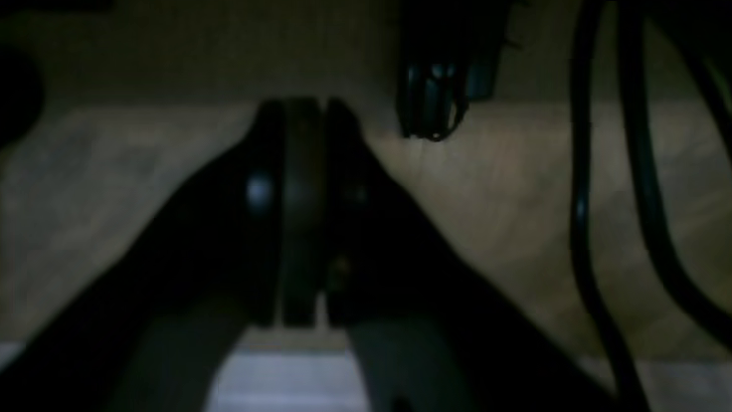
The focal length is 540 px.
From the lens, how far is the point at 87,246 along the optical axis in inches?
36.87

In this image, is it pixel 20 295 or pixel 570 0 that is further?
pixel 20 295

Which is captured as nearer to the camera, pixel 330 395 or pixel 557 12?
pixel 557 12

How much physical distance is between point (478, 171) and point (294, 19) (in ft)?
1.23

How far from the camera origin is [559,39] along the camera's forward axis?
0.73 meters

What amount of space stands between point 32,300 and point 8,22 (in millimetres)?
595

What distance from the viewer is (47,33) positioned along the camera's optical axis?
67.6 cm

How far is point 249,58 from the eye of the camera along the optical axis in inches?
28.48

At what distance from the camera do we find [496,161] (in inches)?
34.02

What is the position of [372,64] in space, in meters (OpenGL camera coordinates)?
(0.008, 0.195, -0.739)

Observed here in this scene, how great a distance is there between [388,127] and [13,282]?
0.78 m

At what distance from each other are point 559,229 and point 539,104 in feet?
0.82

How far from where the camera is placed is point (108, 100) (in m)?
0.75

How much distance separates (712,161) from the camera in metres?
0.92

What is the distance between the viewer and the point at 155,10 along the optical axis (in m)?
0.67

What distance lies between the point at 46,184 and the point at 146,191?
0.17 meters

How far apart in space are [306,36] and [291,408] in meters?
0.74

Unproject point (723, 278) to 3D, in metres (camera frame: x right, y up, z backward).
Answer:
(0.646, -0.128, -1.091)

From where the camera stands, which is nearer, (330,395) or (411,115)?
(411,115)

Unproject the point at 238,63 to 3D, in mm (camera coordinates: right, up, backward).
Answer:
(-178, 199, -727)

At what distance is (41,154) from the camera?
2.636 feet
